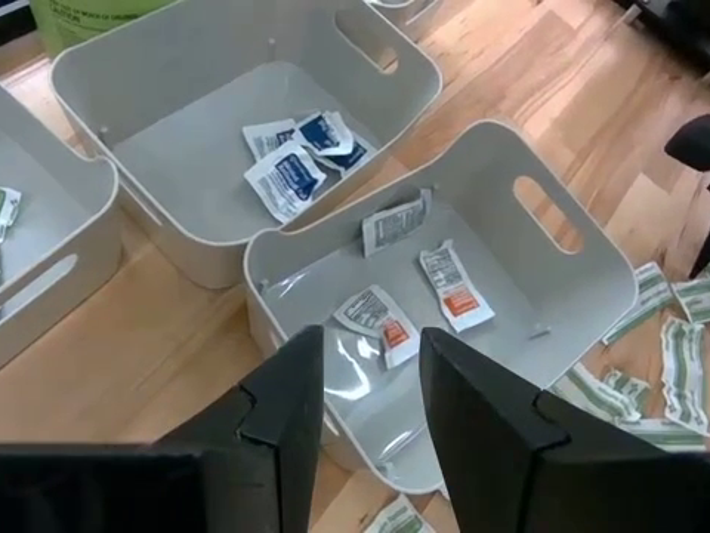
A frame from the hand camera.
Suppose a haze effect is added that grows stronger toward the top of the picture; which of the narrow pale strip packet at (684, 375) or the small white packet at (286, 176) looks hazier?
the small white packet
Sweeping a vertical line from the image's left edge toward its right, would it reach the narrow pale strip packet at (684, 375) before the small white packet at (286, 176)?
no
If a tracker's offset is estimated x minus true x (rightward positive), and it put the estimate on the narrow pale strip packet at (684, 375) when the truth was the small white packet at (286, 176), is the offset negative or positive?
positive
